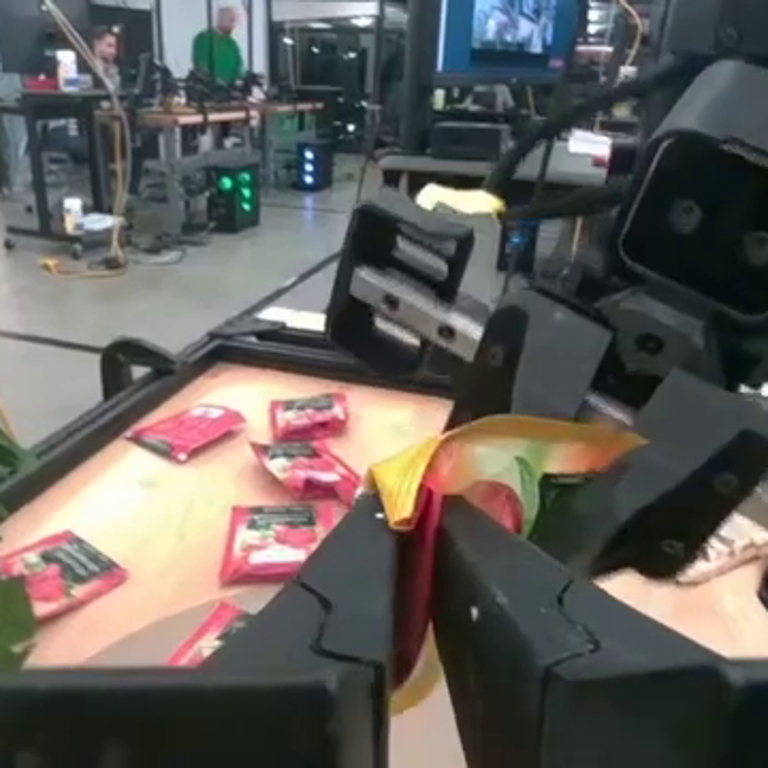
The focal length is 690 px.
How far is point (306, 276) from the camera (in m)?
4.033
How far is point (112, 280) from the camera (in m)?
3.953
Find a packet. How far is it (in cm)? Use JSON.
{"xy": [176, 436], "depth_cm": 52.5}
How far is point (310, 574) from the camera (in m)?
0.076
